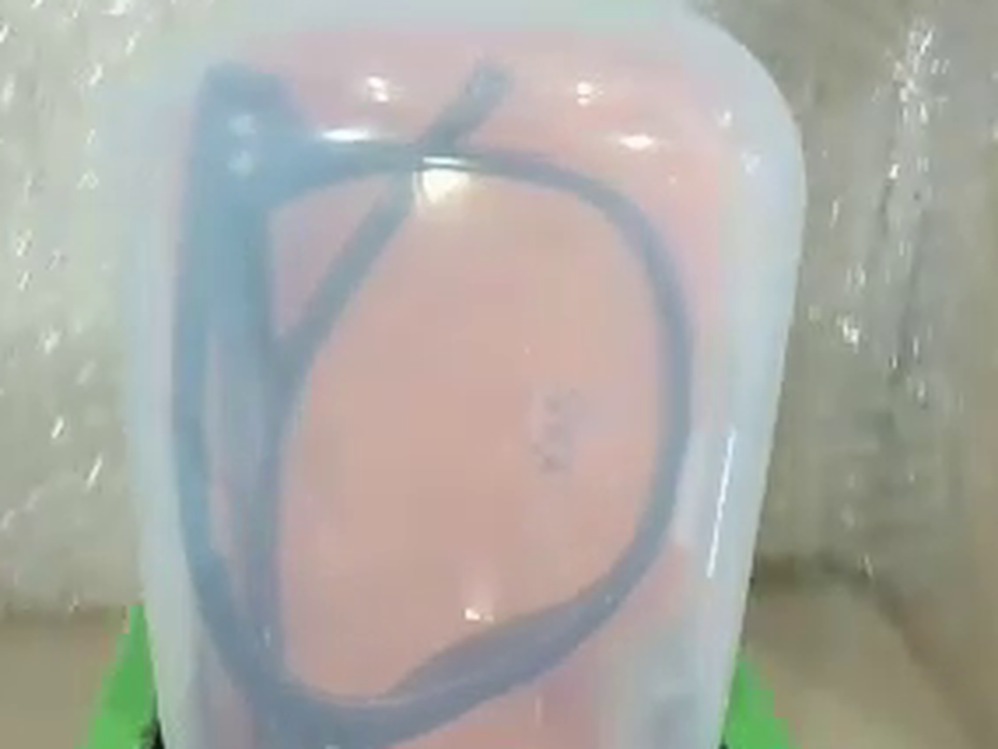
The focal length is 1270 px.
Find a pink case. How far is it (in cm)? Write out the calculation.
Pixel: (453, 537)
Edges: (146, 545), (748, 564)
Span in the image = √((748 − 146)² + (564 − 545)²) = 602 px
True span ≈ 5.6 cm
Distance from the camera = focal length × true span / span in the image = 1270 × 5.6 / 602 = 11.8 cm
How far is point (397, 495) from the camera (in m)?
0.110
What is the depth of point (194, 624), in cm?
11.4
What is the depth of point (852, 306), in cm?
27.5
